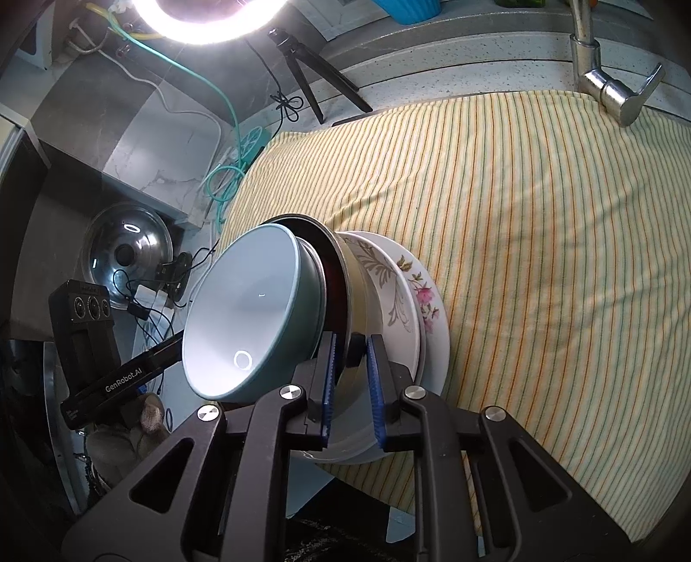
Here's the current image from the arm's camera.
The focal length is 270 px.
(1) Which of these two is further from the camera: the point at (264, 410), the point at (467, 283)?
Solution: the point at (467, 283)
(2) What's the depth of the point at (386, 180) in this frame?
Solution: about 0.267 meters
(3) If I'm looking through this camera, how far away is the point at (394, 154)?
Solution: about 0.273 meters
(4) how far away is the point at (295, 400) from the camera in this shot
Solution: about 0.074 meters
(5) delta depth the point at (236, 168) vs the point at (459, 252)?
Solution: about 0.309 meters
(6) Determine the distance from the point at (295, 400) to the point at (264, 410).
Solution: about 0.010 meters
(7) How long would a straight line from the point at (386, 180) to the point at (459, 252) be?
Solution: about 0.116 meters
